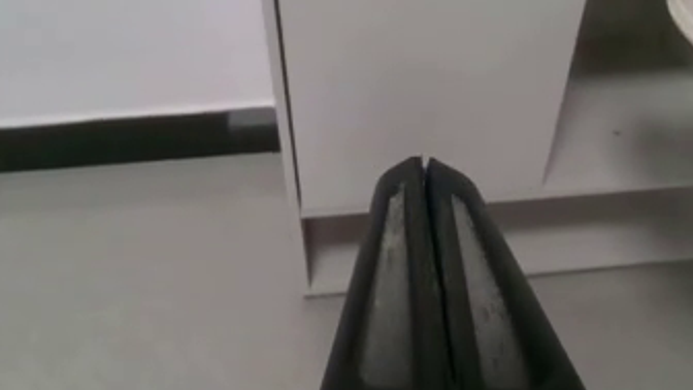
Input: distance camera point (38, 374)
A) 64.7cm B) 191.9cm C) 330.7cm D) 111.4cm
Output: A
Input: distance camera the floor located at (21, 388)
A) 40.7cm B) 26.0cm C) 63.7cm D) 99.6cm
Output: C
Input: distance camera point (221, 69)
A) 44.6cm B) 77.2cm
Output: B
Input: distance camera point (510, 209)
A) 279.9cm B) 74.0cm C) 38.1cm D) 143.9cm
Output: B
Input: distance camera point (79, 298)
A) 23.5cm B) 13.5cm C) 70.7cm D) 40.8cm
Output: C
